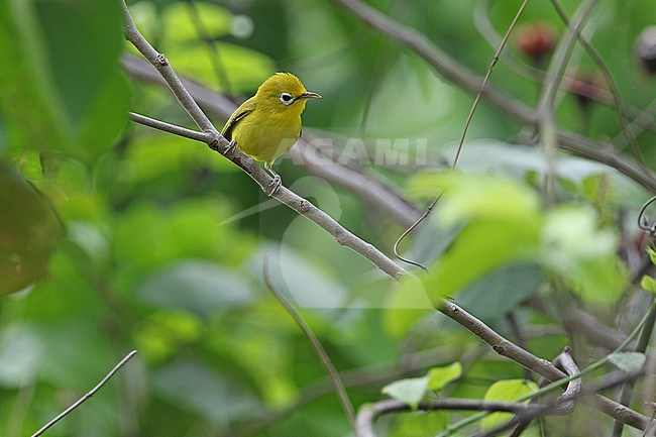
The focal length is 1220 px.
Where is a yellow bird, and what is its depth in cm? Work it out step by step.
Location: (269, 121)
Edge pixels: (250, 155), (294, 76)
Size in the image = sqrt((294 - 250)^2 + (155 - 76)^2) = 90 px
Actual size ≈ 4.8 cm
Distance from the camera = focal length * actual size / size in the image = 1220 * 4.8 / 90 = 65.1 cm
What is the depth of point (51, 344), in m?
0.801
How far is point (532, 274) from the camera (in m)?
0.623
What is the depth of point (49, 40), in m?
0.327
